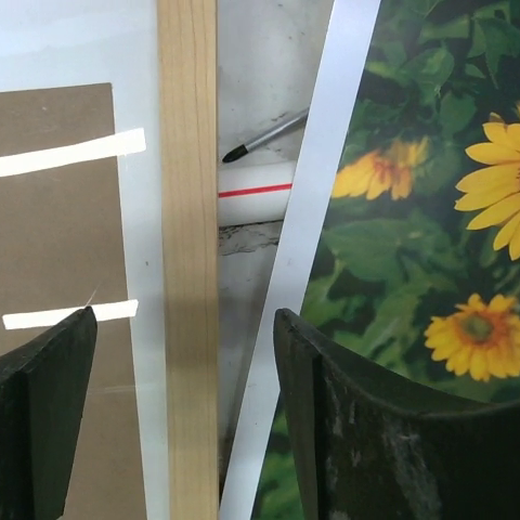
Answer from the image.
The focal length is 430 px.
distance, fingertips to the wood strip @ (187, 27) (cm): 10
